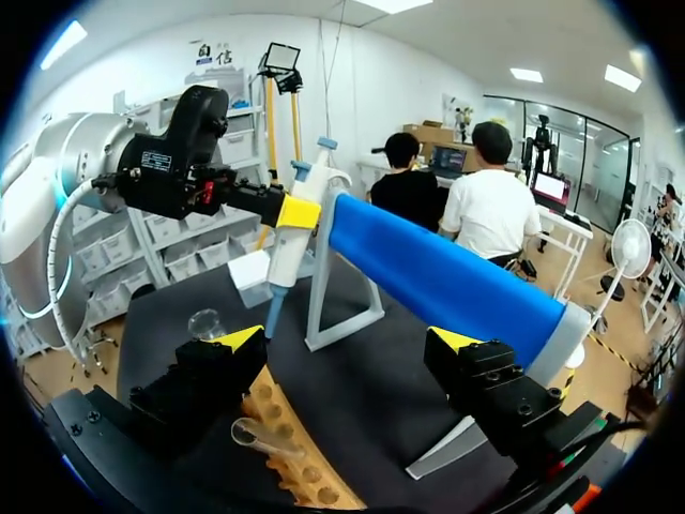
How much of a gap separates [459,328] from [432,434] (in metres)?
0.223

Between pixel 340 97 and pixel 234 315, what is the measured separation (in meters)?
2.612

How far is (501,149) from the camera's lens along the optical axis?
0.759 m

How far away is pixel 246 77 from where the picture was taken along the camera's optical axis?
1546 mm

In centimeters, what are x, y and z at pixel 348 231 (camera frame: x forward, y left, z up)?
(26.1, -0.2, 2.1)

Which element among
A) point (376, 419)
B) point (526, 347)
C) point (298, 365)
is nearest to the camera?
point (526, 347)

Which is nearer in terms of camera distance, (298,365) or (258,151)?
(298,365)

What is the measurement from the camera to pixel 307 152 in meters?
2.273

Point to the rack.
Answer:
[290, 462]

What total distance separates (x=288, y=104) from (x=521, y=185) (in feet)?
7.024

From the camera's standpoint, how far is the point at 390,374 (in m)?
0.328

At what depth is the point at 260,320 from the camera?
1.447 feet

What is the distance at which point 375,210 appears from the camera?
0.225 m

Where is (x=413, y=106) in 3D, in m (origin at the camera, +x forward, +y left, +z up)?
(2.859, -1.027, 2.202)

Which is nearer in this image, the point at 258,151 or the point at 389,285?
the point at 389,285

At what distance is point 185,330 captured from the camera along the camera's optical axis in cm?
40.0

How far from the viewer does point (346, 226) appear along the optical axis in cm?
26.4

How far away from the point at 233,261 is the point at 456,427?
1.906 feet
